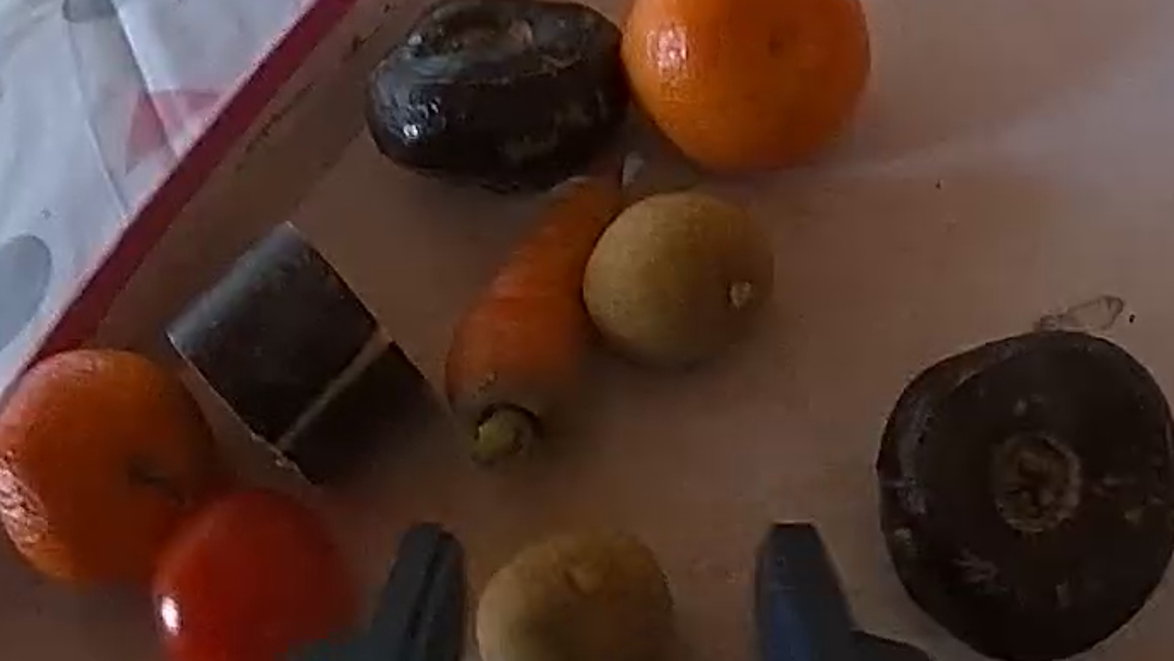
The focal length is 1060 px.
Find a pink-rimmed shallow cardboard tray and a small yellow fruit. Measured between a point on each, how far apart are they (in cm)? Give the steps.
Pink-rimmed shallow cardboard tray: pixel (1128, 117), depth ≈ 17.4 cm
Small yellow fruit: pixel (681, 271), depth ≈ 15.1 cm
Difference across the image ≈ 8.9 cm
Depth difference = 17.4 - 15.1 = 2.3 cm
Straight-line distance = sqrt(difference across the image^2 + depth difference^2) = sqrt(8.9^2 + 2.3^2) = 9.2 cm
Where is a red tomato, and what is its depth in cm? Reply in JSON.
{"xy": [254, 579], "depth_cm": 13.8}
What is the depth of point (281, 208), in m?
0.200
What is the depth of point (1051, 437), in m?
0.125
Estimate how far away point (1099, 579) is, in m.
0.116
